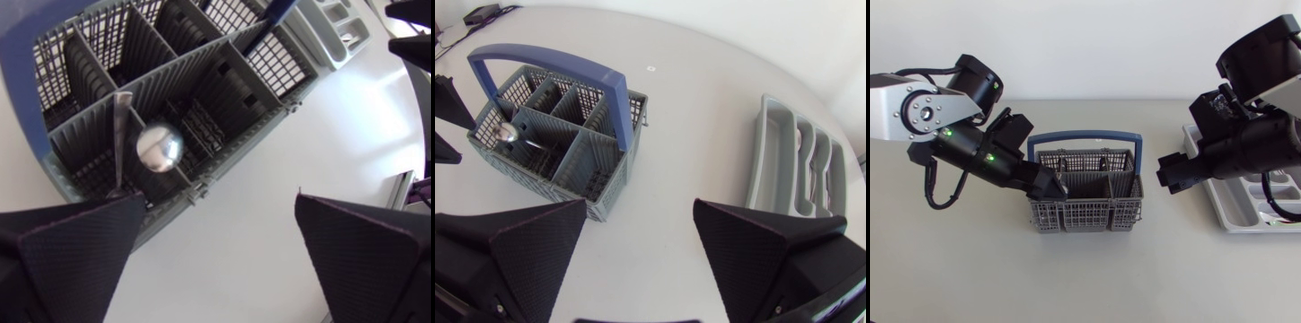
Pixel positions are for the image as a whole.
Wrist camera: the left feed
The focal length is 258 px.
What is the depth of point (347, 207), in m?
0.076
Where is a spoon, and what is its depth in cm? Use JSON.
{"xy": [157, 147], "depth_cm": 14.5}
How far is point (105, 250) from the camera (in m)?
0.074
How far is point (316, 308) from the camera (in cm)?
26.8
